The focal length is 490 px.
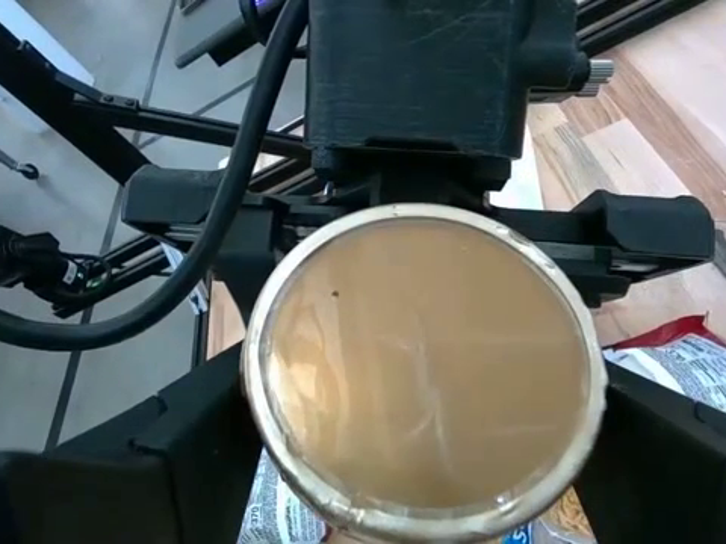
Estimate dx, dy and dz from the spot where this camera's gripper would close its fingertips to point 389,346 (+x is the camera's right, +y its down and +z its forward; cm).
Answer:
(-0.6, -0.6, -2.4)

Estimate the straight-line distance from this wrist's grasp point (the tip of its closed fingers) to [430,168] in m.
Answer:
0.056

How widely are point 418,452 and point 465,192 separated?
8.5 centimetres

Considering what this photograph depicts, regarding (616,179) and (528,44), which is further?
(616,179)

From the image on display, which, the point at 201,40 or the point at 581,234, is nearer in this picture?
the point at 581,234

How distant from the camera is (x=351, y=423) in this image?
0.079m

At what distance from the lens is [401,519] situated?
0.069 meters

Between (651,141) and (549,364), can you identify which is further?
(651,141)

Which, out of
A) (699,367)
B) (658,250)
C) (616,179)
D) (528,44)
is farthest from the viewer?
(616,179)

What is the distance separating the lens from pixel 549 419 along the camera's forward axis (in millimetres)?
79

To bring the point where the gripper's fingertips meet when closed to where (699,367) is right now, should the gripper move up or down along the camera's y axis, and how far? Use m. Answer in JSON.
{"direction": "down", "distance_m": 0.037}

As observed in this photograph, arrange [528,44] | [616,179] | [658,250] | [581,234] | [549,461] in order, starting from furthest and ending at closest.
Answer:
1. [616,179]
2. [581,234]
3. [658,250]
4. [528,44]
5. [549,461]

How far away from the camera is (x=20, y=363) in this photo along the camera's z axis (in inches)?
93.17

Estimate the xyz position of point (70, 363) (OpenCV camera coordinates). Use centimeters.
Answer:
(-130.3, 40.7, 217.5)

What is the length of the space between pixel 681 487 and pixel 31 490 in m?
0.073

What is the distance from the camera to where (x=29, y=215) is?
319.8cm

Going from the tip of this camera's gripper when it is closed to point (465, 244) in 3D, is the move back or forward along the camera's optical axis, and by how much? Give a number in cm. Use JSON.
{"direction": "back", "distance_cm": 1.9}

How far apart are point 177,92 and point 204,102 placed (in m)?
0.397

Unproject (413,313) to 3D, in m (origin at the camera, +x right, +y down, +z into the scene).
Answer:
(0.009, 0.007, 0.087)

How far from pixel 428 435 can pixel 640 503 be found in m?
0.032

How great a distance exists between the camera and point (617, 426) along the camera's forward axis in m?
0.077

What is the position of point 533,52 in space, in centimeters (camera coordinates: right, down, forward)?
(3.6, -4.7, 10.4)

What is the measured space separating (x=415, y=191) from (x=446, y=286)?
0.056 m

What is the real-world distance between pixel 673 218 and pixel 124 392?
2.100 metres

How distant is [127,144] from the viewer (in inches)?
21.41

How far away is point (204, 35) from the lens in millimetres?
989

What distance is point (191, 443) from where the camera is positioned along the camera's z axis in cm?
6.4
